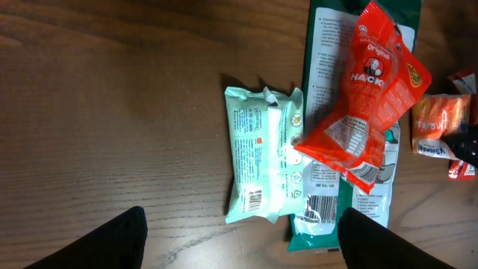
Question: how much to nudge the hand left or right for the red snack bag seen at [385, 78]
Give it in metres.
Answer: 0.128 to the right

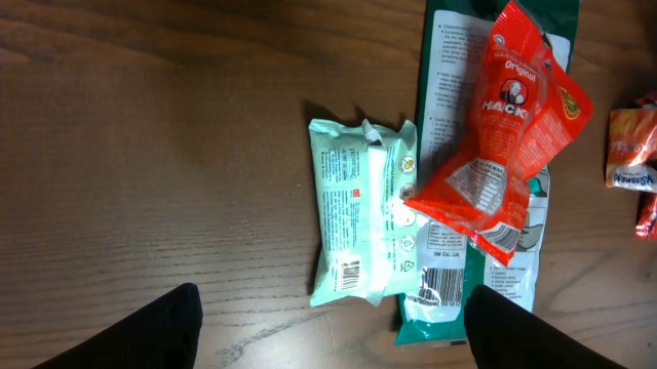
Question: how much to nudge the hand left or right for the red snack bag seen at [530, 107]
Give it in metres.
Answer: 0.128 to the right

